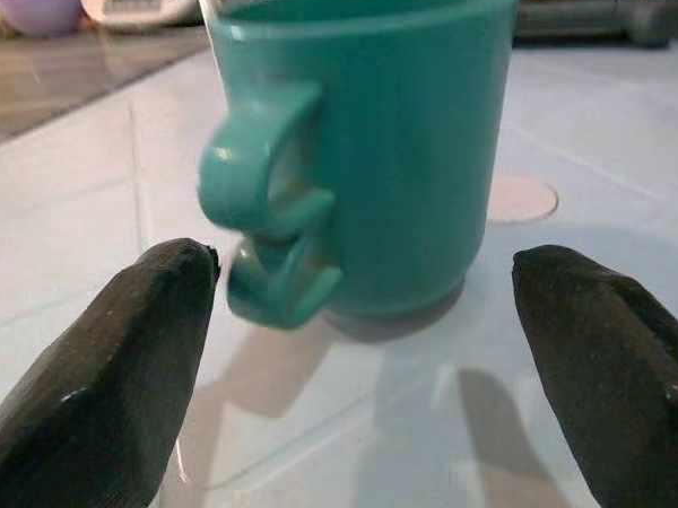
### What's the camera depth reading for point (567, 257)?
8.8 cm

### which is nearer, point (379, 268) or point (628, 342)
point (628, 342)

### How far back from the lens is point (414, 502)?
10.0 cm

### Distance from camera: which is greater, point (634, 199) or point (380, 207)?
point (634, 199)

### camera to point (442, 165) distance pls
10.3 cm

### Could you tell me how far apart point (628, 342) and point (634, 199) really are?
15.4 cm

